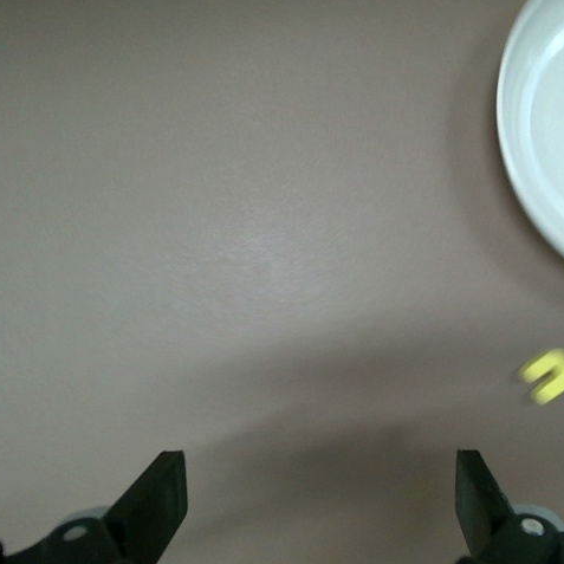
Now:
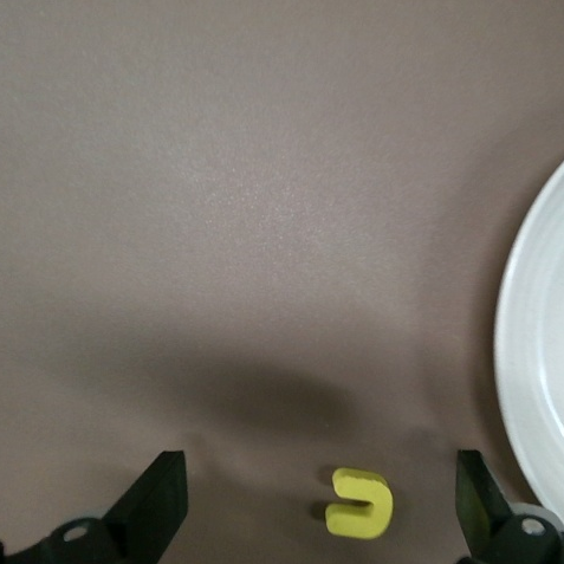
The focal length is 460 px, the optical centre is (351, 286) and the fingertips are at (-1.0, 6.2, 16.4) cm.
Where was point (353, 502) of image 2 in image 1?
[543, 377]
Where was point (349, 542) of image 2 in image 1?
[555, 400]
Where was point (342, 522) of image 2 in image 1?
[545, 392]
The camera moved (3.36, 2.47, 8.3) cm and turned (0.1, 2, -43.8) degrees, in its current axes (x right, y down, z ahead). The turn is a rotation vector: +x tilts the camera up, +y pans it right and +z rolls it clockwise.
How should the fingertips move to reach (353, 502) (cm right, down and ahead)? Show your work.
Same point in image 1: (543, 377)
Lens distortion: small
With the camera's turn undone = (543, 377) rotated by (-0.1, -2, 43.8) degrees = (411, 478)
Parallax in x = 411 - 353 = 58 px
Pixels from centre = 411 - 351 = 60 px
Depth = (focal length * move right - pixels from centre * move ahead) / parallax = (460 * 3.36 - 60 * 8.3) / 58 = (1545.6 - 498) / 58 = 1047.6 / 58 = 18.1 cm
Right of the camera = (x - centre x) * depth / focal length = (353 - 351) * 18.1 / 460 = 0.1 cm
Down from the camera = (y - centre y) * depth / focal length = (502 - 286) * 18.1 / 460 = 8.5 cm
From the fingertips = (right, down, depth) - fingertips = (0.1, 8.5, 18.1) - (-1.0, 6.2, 16.4) = (1.1, 2.3, 1.7) cm
Between the fingers? no
